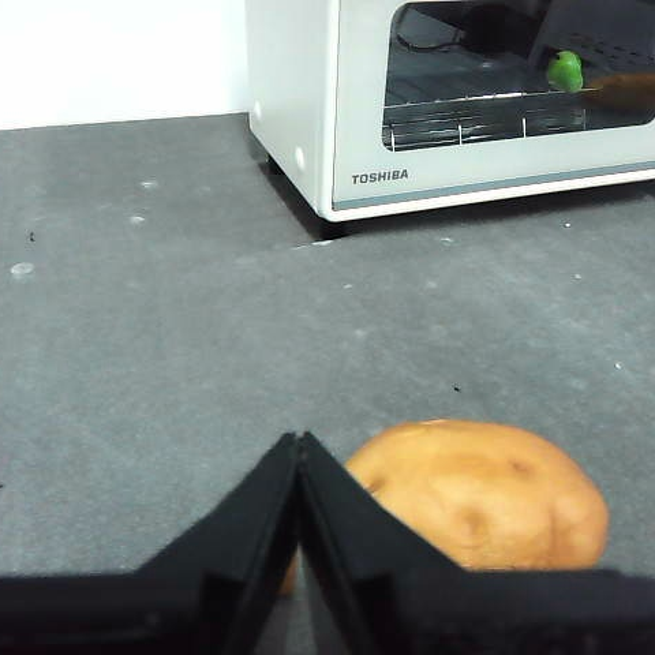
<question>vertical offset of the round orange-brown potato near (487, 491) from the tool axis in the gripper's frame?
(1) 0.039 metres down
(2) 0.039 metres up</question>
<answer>1</answer>
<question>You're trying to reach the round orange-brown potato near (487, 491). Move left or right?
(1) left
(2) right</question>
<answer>2</answer>
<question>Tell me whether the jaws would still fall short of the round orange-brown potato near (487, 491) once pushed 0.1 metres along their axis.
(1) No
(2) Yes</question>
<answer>1</answer>
